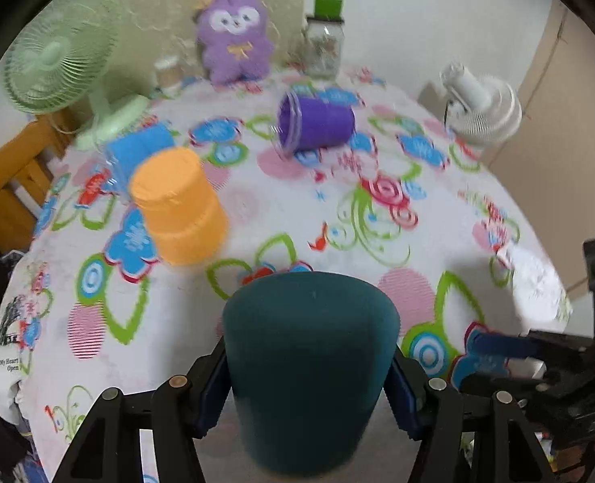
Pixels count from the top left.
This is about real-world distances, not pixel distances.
**Point (345, 350) from point (459, 151), distance?**
The direct distance between point (345, 350) and point (459, 151) works out to 40.3 centimeters.

**Find the distance between point (427, 279) and the camera.**
Relative to the camera, point (427, 279) sits at a depth of 19.8 centimeters.

**Of point (345, 350) and point (120, 245), which is a longer way from the camera?**
Of the pair point (345, 350) and point (120, 245), the one farther out is point (120, 245).

**Need depth of point (149, 399) from the camera.**
Point (149, 399) sits 6.0 centimeters from the camera.

**what's the gap in depth from point (459, 151) to point (247, 79)**
The offset in depth of point (247, 79) relative to point (459, 151) is 9.4 centimeters.

**How much distance separates the camera from point (170, 174)?**
From the look of it, point (170, 174) is 14.3 centimeters from the camera.

